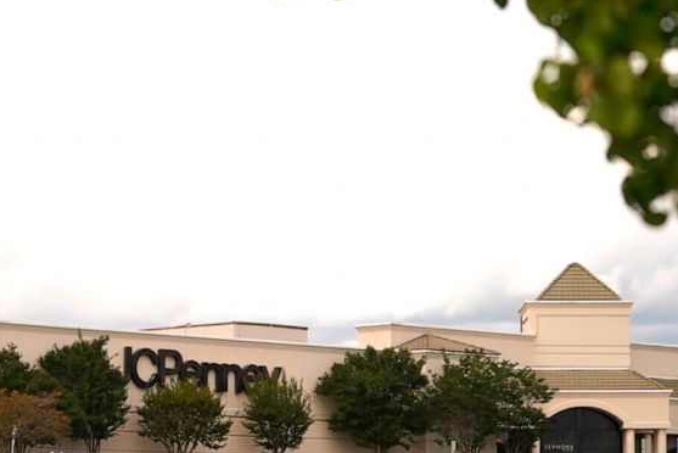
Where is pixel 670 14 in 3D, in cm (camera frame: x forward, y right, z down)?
(442, 92, -59)

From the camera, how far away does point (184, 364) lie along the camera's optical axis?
7952 centimetres

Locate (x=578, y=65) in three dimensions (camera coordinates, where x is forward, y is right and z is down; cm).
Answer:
(418, 63, -43)

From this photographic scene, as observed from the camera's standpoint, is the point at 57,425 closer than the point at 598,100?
No

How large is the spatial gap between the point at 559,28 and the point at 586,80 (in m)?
0.78

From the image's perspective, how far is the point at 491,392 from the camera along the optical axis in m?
79.1

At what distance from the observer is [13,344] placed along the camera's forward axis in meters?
74.0

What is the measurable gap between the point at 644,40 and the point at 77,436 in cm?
7009

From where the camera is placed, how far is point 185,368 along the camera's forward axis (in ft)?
261

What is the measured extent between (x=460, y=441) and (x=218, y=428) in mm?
12986

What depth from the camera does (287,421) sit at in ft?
255

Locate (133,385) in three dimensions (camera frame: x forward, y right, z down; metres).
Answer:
(77.92, -10.26, 7.93)

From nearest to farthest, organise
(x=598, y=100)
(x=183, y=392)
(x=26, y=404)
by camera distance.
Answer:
(x=598, y=100) < (x=26, y=404) < (x=183, y=392)

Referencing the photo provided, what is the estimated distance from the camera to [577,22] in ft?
15.2

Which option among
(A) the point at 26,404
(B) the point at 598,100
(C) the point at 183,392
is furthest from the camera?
(C) the point at 183,392

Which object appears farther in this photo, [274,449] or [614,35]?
[274,449]

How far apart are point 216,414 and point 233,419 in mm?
4506

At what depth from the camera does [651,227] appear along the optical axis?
4.66 m

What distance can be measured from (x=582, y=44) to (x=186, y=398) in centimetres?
7143

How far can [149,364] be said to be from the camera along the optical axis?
78944mm

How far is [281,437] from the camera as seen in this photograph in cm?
7796

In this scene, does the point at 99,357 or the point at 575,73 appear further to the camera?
the point at 99,357

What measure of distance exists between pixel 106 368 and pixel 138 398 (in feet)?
15.2
